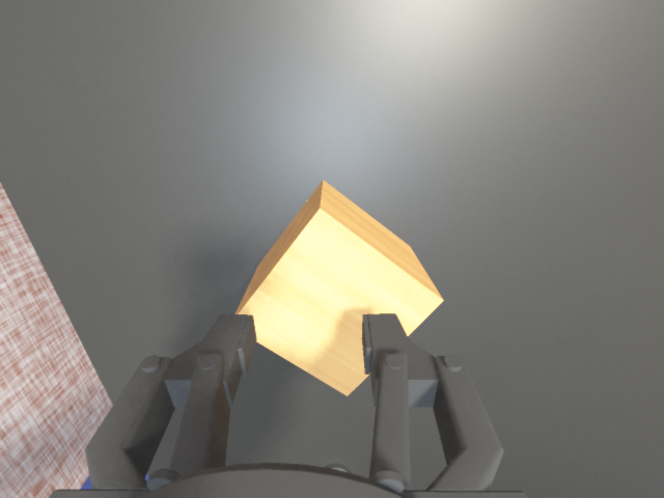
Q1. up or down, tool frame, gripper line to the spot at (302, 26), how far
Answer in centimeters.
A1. That's 9 cm up, gripper frame.

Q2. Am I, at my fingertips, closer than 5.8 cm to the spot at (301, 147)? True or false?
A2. False

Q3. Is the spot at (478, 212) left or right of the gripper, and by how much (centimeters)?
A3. Approximately 8 cm to the right.

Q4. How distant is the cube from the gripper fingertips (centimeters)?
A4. Distance is 2 cm.

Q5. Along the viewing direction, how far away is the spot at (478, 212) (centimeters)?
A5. Estimated at 18 cm.

